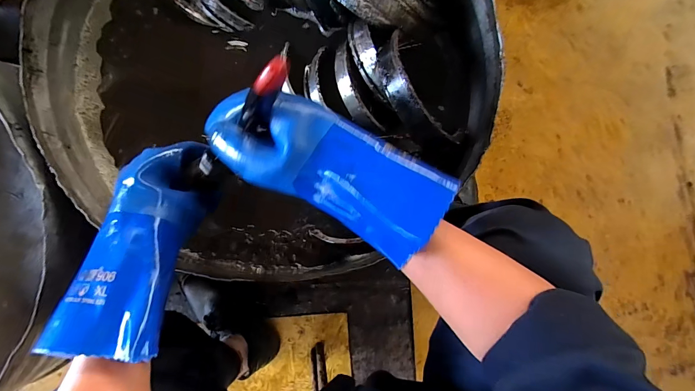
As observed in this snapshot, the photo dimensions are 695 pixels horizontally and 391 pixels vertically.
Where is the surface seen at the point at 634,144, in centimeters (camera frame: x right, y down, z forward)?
(72.9, -12.9, 84.3)

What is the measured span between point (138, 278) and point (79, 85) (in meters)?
0.363

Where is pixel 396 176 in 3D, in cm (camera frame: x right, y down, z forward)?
(3.9, -1.5, 26.0)

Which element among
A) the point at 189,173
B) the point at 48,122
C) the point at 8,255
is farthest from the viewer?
the point at 8,255

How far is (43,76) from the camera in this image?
0.434m

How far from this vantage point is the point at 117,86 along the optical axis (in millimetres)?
490

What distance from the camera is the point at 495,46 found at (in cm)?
42.5

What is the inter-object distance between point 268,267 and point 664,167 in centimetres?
102.1

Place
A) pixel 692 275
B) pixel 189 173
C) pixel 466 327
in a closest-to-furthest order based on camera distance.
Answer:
pixel 466 327, pixel 189 173, pixel 692 275

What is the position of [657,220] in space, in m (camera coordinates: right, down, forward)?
(0.805, 0.066, 0.863)

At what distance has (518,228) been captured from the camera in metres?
0.305

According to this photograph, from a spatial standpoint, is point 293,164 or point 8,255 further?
point 8,255

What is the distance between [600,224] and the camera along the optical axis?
85.6 cm

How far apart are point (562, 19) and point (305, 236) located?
837 mm

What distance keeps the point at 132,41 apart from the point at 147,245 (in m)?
0.357

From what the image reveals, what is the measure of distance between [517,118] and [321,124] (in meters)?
0.728

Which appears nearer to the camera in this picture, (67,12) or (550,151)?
(67,12)

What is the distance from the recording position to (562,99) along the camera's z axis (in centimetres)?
80.9

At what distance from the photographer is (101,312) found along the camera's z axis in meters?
0.279

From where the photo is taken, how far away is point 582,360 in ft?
0.665

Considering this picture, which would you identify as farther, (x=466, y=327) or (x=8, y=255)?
(x=8, y=255)

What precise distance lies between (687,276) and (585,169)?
0.441 metres

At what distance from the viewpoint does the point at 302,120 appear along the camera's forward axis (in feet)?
0.900
